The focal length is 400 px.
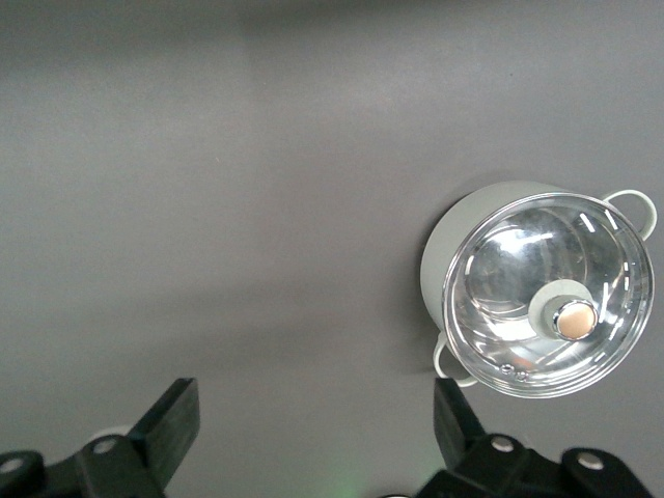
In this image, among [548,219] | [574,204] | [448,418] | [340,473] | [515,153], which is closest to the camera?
[448,418]

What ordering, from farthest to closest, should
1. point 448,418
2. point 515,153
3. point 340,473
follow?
point 340,473 → point 515,153 → point 448,418

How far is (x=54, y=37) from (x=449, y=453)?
642mm

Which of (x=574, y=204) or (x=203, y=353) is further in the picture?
(x=203, y=353)

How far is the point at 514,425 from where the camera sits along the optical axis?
649 mm

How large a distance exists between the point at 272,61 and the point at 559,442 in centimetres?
73.4

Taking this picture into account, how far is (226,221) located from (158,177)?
0.358 ft

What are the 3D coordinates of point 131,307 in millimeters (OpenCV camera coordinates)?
(-302, 85, 593)

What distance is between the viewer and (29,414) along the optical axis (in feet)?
2.077

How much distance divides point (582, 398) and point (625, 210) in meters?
0.305

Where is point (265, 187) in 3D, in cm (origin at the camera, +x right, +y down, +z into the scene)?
(-9.6, -8.7, 55.3)

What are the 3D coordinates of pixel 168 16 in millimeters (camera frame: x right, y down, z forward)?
(-210, -296, 502)

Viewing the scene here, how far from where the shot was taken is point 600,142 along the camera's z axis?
21.41 inches

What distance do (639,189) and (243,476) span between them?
0.753m

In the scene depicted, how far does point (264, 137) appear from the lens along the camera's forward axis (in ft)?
1.766

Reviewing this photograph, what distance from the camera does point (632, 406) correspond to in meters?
0.642

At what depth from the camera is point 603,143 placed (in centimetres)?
54.4

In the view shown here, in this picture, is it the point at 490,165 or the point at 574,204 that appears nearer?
the point at 574,204

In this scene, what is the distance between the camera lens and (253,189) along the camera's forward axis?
1.818 feet

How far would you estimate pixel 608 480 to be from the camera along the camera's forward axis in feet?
0.292

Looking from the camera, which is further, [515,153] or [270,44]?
[515,153]

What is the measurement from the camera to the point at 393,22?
0.507 meters

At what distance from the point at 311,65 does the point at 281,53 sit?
0.041 metres
